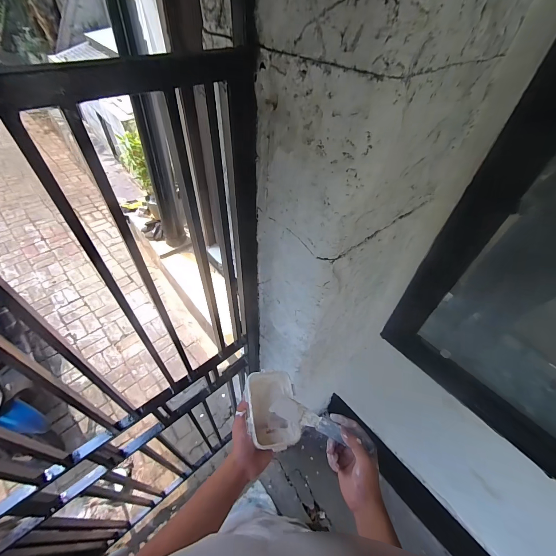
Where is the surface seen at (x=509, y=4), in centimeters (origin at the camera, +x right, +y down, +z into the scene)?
(36.0, -42.5, 42.8)

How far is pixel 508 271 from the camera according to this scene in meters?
1.638

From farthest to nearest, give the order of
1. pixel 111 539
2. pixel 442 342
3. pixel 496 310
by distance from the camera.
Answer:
pixel 442 342
pixel 496 310
pixel 111 539

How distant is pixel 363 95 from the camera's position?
354mm

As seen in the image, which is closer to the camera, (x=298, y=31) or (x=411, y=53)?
(x=411, y=53)

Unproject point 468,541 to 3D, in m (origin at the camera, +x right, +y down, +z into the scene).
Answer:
(0.873, 1.212, 1.264)

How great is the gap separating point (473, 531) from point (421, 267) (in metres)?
1.263

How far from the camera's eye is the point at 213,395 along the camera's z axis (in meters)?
1.978

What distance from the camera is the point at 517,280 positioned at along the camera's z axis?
1613mm

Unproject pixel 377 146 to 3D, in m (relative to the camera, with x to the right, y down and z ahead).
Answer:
(0.145, -0.191, 0.400)

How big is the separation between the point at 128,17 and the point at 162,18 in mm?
391

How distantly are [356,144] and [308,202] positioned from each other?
143 millimetres

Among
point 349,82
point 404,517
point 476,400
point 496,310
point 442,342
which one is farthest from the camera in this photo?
point 442,342

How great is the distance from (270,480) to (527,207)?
209.1 centimetres

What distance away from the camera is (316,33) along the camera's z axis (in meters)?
0.363

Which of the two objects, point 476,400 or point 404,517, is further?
point 404,517

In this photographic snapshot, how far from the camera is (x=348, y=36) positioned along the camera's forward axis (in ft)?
1.106

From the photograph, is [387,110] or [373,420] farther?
[373,420]

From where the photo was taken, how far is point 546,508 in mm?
896

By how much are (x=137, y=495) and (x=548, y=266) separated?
252.3 centimetres

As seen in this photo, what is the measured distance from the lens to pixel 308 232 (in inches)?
22.03

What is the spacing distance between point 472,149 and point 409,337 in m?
0.689

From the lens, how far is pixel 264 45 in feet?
1.440
